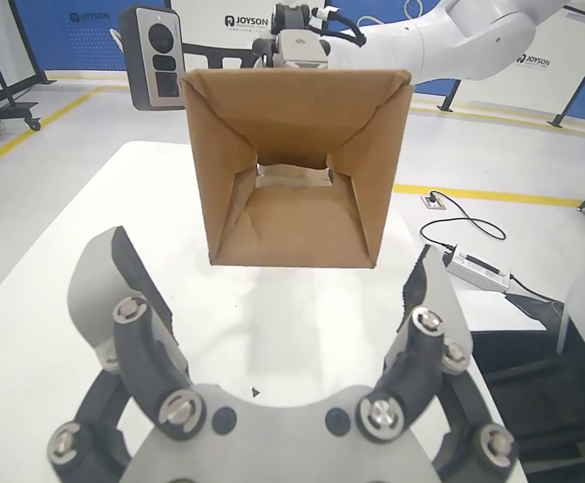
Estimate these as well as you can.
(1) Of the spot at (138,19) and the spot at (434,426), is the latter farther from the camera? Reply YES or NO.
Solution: YES
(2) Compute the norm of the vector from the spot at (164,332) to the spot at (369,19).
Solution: 2996 mm
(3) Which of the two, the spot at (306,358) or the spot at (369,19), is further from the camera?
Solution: The spot at (369,19) is the more distant one.
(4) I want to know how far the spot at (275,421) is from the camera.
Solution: The spot at (275,421) sits about 59 mm away.
